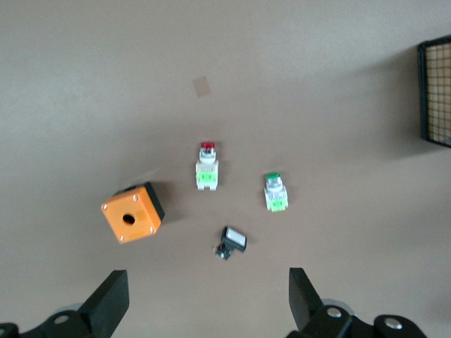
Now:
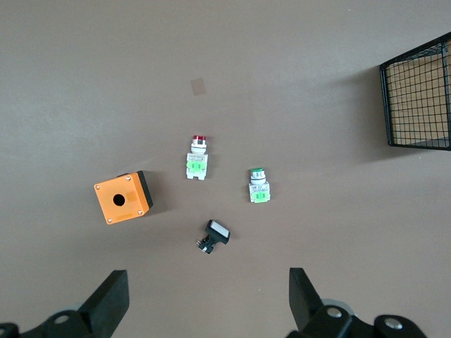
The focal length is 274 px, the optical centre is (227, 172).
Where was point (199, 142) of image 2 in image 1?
[208, 151]
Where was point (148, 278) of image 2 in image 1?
[167, 283]
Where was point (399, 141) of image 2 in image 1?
[435, 137]
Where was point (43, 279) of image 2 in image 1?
[66, 287]
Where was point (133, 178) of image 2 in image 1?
[141, 196]
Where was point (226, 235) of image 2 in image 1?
[243, 243]
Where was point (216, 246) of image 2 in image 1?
[233, 252]
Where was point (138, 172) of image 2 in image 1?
[145, 184]
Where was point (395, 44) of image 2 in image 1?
[440, 16]
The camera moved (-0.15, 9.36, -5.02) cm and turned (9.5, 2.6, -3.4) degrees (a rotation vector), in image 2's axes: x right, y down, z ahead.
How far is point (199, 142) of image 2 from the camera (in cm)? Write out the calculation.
Same point in image 1: (208, 151)
Lens distortion: small
Corrected for the turn = (208, 151) rotated by (-9.5, -2.6, 3.4) degrees = (195, 195)
Parallax in y = 195 - 142 = 53 px
Pixels from centre = 195 - 172 = 23 px
Depth = (focal length · move down - pixels from centre · move ahead) / parallax = (274 · 9.36 - 23 · (-5.02)) / 53 = (2564.64 - (-115.46)) / 53 = 2680.1 / 53 = 50.6 cm
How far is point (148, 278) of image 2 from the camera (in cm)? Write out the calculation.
Same point in image 1: (167, 283)
Lens distortion: small
Corrected for the turn = (167, 283) rotated by (-9.5, -2.6, 3.4) degrees = (139, 337)
Parallax in y = 337 - 278 = 59 px
Pixels from centre = 337 - 172 = 165 px
Depth = (focal length · move down - pixels from centre · move ahead) / parallax = (274 · 9.36 - 165 · (-5.02)) / 59 = (2564.64 - (-828.3)) / 59 = 3392.94 / 59 = 57.5 cm
